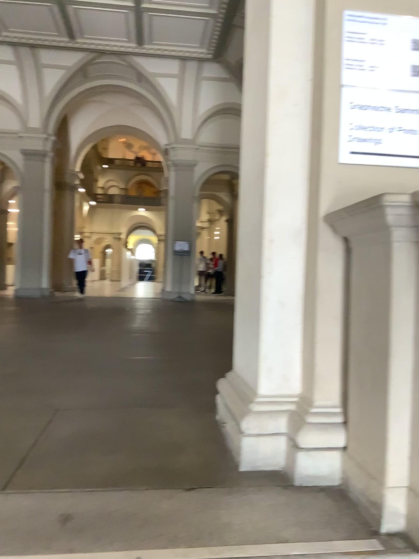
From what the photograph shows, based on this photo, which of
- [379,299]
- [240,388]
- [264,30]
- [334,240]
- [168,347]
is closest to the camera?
[379,299]

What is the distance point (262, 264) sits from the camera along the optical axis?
1.95 m

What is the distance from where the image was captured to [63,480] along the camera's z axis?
169 cm

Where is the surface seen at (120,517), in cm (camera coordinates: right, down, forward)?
(-28, 76, 146)

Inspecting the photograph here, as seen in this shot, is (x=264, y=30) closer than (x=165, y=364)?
Yes

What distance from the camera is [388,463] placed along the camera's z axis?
146 cm

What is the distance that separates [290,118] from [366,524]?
4.99 ft

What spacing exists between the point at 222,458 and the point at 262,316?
2.05 feet

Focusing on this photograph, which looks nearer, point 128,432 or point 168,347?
point 128,432

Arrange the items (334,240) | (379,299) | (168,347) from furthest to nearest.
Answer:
(168,347) → (334,240) → (379,299)

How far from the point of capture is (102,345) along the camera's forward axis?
15.3ft

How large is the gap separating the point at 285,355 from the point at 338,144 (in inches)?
34.7

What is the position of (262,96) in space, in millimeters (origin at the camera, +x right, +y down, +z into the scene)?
(224, -744, 1959)

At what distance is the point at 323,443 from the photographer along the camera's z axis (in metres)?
1.74

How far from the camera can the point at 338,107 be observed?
184 centimetres

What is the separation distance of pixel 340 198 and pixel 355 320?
1.77ft

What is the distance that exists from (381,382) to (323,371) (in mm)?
360

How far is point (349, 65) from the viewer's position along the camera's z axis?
186cm

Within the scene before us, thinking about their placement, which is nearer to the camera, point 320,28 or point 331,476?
point 331,476

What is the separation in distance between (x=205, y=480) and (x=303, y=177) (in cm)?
127

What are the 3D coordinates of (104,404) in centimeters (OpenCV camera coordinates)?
(-60, 75, 268)

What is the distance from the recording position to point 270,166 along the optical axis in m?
1.95

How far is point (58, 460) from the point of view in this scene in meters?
1.86
